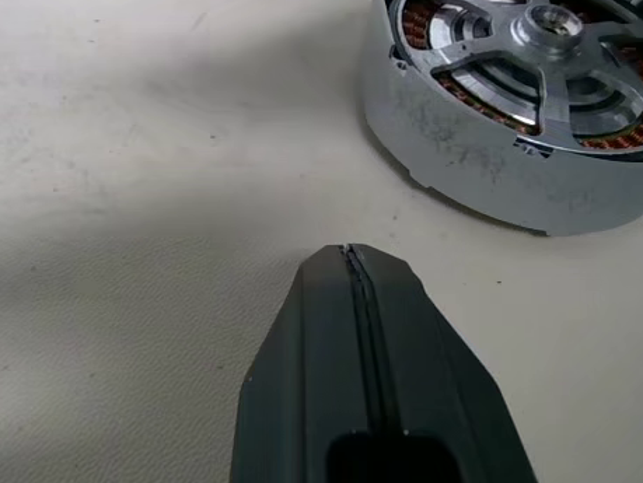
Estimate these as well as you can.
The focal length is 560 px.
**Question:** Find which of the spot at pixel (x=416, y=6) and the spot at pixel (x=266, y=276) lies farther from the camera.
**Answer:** the spot at pixel (x=416, y=6)

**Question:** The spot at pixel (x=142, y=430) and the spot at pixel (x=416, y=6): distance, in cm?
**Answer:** 12.0 centimeters

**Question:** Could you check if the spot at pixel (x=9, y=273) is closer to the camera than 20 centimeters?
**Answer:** yes

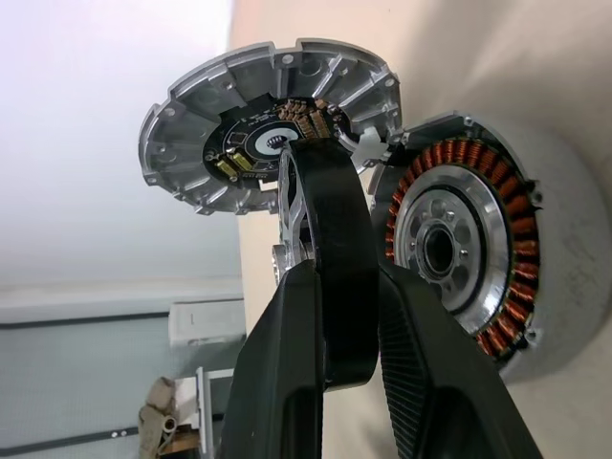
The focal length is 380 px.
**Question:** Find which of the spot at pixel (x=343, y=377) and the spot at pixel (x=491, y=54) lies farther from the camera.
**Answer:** the spot at pixel (x=491, y=54)

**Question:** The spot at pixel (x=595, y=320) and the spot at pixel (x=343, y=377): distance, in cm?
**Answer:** 6.9 centimeters

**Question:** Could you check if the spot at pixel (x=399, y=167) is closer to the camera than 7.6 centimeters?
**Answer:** no

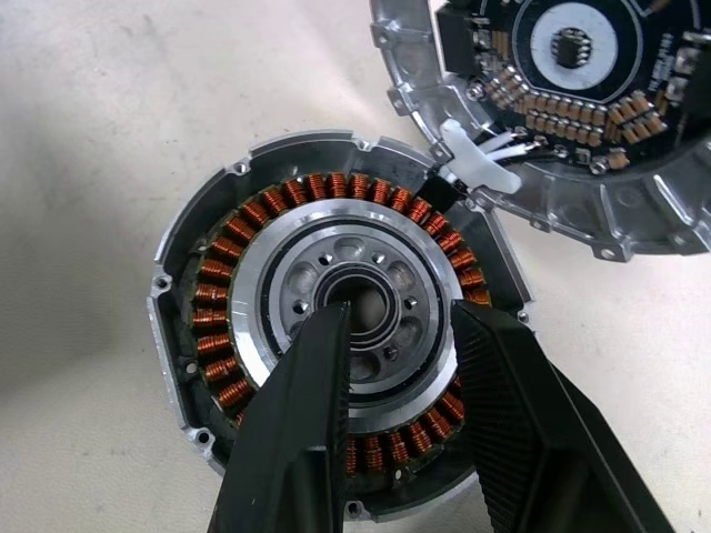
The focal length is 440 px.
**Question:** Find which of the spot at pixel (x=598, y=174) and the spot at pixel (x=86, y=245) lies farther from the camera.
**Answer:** the spot at pixel (x=86, y=245)

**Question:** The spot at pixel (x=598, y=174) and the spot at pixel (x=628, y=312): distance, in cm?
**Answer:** 8.7 centimeters

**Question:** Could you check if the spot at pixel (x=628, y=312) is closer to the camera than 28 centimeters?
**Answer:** yes

